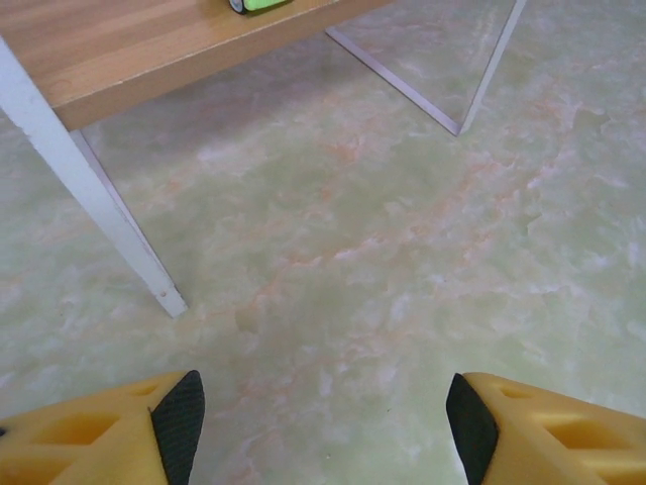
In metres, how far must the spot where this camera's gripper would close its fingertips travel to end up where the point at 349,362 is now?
0.16

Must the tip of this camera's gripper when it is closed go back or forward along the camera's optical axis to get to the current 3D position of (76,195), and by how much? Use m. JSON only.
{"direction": "forward", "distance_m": 0.059}

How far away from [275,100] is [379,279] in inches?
8.12

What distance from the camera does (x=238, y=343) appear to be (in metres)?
0.25

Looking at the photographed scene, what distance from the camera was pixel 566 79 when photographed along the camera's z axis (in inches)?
16.24

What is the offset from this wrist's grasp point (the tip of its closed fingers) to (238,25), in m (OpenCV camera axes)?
(-0.035, -0.117, 0.063)

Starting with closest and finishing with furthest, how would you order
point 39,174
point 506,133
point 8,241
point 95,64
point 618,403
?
point 95,64
point 618,403
point 8,241
point 39,174
point 506,133

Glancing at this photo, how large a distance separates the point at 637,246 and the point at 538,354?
0.13 meters

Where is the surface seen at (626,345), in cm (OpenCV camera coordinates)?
(20.1, 6.8, 26.1)

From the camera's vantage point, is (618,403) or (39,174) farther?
(39,174)

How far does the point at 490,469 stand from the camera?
7.4 centimetres

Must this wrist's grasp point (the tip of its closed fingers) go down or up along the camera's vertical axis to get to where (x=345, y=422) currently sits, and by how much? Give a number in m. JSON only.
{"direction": "down", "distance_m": 0.075}

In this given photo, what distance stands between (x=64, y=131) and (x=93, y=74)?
0.94 inches

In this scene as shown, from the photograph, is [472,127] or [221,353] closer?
[221,353]

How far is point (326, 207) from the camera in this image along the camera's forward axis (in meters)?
0.31

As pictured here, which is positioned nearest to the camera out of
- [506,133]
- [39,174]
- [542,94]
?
[39,174]

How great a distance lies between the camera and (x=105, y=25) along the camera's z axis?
156 mm

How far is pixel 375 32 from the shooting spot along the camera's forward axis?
1.458 feet

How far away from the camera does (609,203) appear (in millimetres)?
325

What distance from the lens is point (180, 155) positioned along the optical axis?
0.34 meters

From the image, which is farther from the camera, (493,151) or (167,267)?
(493,151)

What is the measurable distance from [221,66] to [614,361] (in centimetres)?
29.0

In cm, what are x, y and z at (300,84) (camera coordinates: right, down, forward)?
(-2.3, -15.6, 39.2)

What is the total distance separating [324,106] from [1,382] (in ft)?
1.05

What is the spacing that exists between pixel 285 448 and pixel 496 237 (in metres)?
0.21

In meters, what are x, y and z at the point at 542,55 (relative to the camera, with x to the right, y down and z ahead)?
(0.243, -0.207, 0.434)

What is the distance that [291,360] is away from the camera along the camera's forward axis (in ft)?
0.81
